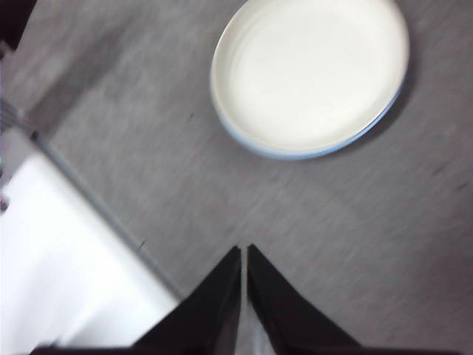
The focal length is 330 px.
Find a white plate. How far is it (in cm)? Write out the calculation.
Location: (307, 72)
Edges: (211, 79), (402, 79)
Apparent size = 402 − 211 = 191 px
Real size ≈ 20.0 cm
Depth = focal length × real size ÷ apparent size = 330 × 20.0 ÷ 191 = 34.6 cm
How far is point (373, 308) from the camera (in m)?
0.29
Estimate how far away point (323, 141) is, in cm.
34.2
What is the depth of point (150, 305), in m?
0.35
